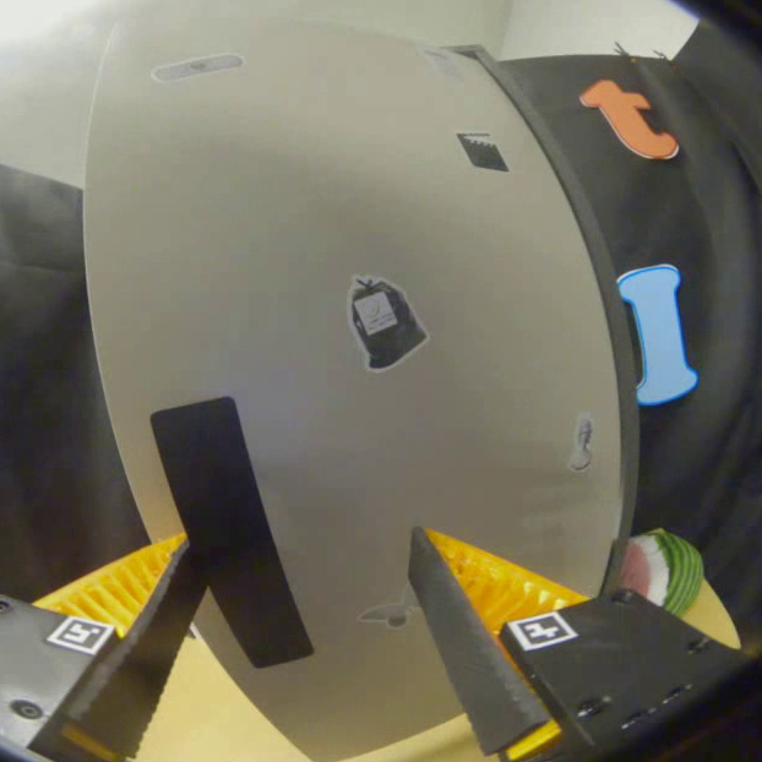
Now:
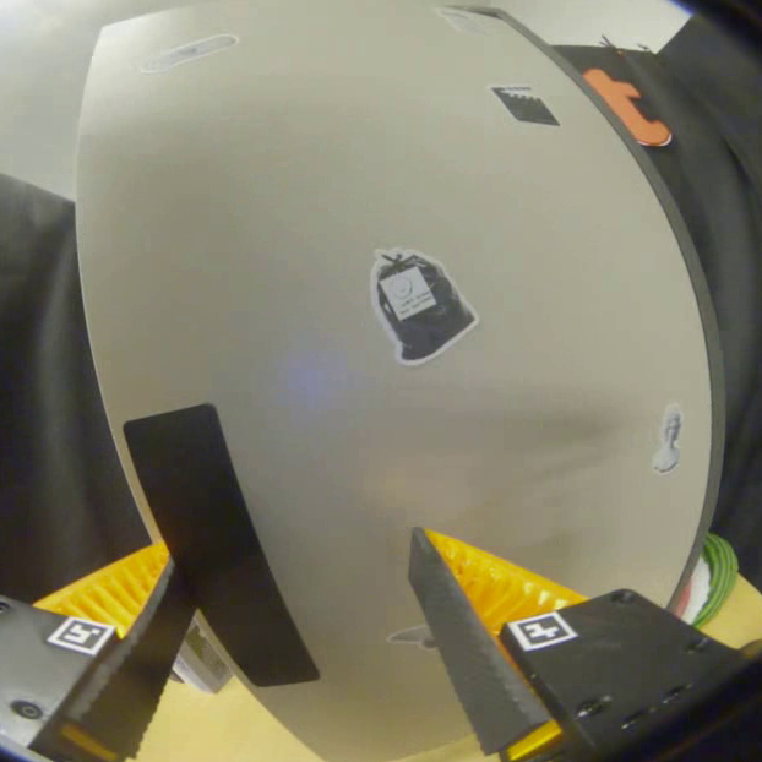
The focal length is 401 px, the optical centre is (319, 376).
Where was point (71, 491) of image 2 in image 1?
[119, 465]
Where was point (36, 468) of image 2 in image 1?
[89, 444]
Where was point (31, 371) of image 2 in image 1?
[87, 359]
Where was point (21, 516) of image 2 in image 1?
[73, 485]
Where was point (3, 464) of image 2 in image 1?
[59, 440]
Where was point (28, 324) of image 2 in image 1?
[85, 317]
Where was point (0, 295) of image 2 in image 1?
[59, 293]
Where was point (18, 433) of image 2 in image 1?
[75, 413]
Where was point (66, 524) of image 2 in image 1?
[113, 493]
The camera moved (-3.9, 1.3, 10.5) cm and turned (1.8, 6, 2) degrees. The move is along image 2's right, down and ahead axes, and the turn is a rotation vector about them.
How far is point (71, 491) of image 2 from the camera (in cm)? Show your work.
Same point in image 1: (119, 465)
Lens distortion: too large to triangulate
Depth ~ 68.7 cm
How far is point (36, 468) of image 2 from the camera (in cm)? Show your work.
Same point in image 1: (89, 444)
Lens distortion: too large to triangulate
Depth ~ 63.1 cm
